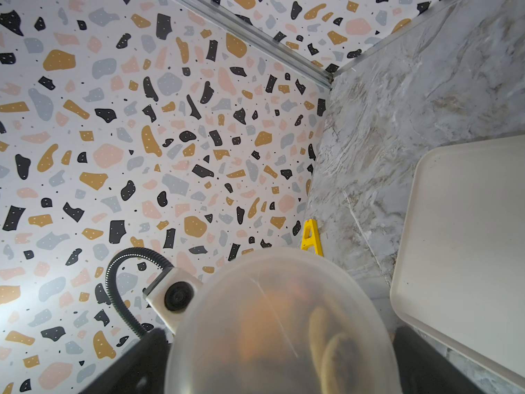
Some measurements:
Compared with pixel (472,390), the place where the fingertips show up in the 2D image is higher.
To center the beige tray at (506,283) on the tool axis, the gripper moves 272mm to the right and 117mm down.
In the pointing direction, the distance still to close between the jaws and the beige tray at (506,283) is 153mm.
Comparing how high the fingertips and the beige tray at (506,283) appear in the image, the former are lower.
